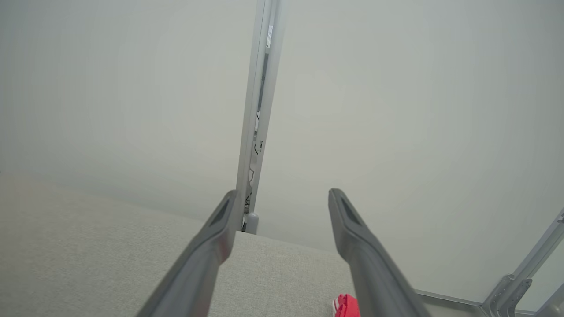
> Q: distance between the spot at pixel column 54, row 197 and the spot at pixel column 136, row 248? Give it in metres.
Roughly 0.294 m.
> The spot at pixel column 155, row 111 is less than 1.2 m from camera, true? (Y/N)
Y.
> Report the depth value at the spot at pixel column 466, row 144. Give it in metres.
Roughly 0.587 m.
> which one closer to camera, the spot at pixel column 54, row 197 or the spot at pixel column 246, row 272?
The spot at pixel column 246, row 272.
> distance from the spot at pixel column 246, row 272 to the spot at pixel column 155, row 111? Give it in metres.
Roughly 0.570 m.
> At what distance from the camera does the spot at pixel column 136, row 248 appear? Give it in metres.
Roughly 0.363 m.
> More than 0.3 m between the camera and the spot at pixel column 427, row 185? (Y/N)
Y.
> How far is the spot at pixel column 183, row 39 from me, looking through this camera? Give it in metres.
Roughly 0.590 m.
